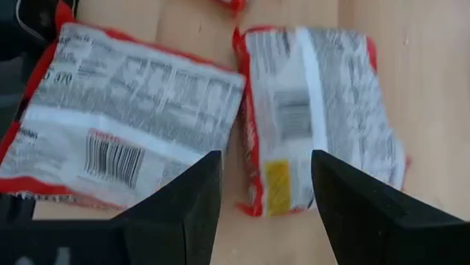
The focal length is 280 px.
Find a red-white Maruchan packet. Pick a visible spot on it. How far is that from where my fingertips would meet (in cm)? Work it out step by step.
Where the fingertips would meet: pixel (270, 159), depth ≈ 10.9 cm
Red-white Maruchan packet: pixel (313, 109), depth ≈ 16.3 cm
Forward = object depth − fingertip depth = 16.3 − 10.9 = 5.4 cm
Right of the fingertips ≈ 3.1 cm
Down from the fingertips ≈ -2.0 cm
Total distance = √(forward² + right² + down²) = √(5.4² + 3.1² + (-2.0)²) = 6.5 cm
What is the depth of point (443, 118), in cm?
22.3
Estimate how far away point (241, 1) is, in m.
0.19
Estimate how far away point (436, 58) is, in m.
0.23
